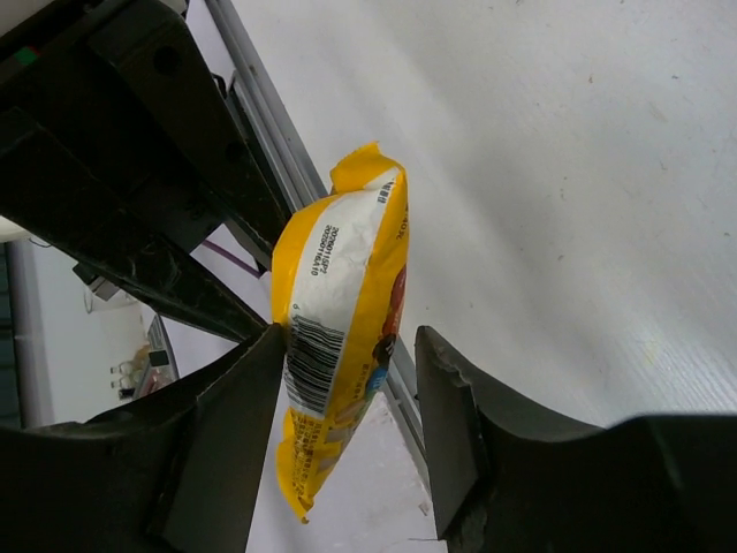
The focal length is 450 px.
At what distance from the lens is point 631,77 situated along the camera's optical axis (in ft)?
0.681

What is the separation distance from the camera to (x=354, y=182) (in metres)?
0.144

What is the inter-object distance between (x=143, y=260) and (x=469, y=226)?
20.0 centimetres

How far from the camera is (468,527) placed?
7.2 cm

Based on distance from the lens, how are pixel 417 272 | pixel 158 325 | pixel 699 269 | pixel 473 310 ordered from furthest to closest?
pixel 158 325 > pixel 417 272 > pixel 473 310 > pixel 699 269

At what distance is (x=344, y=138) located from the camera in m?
0.377

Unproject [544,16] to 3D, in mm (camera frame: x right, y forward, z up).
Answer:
(93, 238, 142)

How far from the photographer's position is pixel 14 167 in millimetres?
105

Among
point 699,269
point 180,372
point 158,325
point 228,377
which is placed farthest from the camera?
point 158,325

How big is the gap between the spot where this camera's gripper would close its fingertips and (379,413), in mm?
226

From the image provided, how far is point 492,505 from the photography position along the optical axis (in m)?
0.060

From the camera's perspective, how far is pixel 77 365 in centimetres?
237.5

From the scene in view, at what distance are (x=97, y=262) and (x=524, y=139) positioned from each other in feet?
0.718

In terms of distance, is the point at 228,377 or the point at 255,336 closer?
the point at 228,377

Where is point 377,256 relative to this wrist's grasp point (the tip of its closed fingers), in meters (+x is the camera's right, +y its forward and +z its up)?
(0.009, -0.014, 0.025)

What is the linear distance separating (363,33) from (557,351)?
0.915 ft

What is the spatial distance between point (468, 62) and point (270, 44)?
10.74 inches

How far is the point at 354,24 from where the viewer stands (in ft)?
1.183

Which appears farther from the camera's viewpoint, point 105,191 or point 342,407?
point 342,407

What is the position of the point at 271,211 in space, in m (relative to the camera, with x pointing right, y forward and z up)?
(-0.033, 0.154, 0.025)

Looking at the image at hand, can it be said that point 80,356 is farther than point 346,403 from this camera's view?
Yes

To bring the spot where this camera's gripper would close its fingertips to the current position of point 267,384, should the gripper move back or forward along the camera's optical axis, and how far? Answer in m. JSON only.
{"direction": "back", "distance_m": 0.029}

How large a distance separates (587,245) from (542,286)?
0.107ft

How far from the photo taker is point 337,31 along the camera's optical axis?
377 millimetres

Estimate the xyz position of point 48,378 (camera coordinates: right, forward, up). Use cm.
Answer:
(-168.8, 235.1, -50.1)

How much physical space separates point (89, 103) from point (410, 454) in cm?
29.4

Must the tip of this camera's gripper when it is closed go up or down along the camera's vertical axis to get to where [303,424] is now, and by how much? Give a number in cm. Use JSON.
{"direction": "down", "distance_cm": 3.0}
